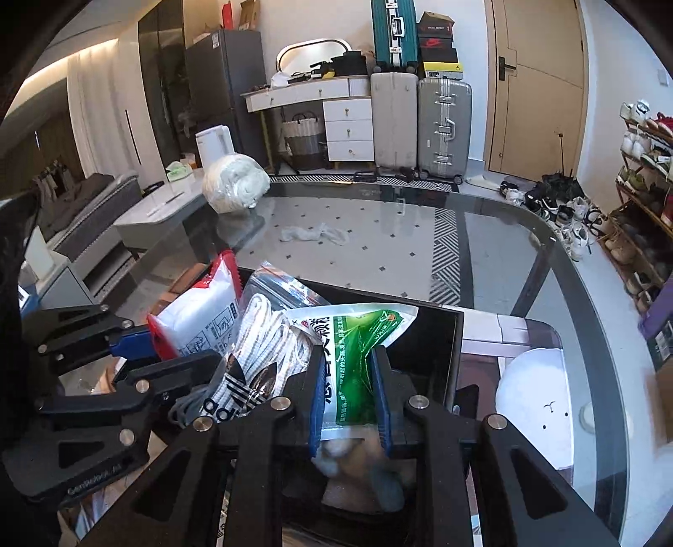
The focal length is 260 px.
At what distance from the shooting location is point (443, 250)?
309 mm

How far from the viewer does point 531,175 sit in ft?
5.510

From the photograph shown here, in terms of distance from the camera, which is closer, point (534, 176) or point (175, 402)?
point (175, 402)

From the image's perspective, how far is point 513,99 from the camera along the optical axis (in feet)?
4.261

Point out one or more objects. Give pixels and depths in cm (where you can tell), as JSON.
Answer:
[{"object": "green-and-white pouch", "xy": [358, 337], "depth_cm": 12.0}, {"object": "glass counter", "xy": [379, 236]}]

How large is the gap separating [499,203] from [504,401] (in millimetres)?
384

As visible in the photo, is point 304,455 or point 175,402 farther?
point 175,402

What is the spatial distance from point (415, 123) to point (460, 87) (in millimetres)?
405

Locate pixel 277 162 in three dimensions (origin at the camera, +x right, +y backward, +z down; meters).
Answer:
(-0.655, -2.078, -1.171)

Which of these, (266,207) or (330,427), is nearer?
(330,427)

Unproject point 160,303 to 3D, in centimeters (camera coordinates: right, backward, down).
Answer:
(-23.2, -25.5, 1.4)

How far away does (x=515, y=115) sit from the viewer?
1.390 m

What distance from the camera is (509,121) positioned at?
4.765 feet

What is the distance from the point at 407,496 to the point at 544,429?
0.127 metres

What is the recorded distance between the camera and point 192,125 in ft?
5.692

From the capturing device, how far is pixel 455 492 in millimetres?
41

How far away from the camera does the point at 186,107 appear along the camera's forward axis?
1608 mm

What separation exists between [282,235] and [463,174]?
1628 mm
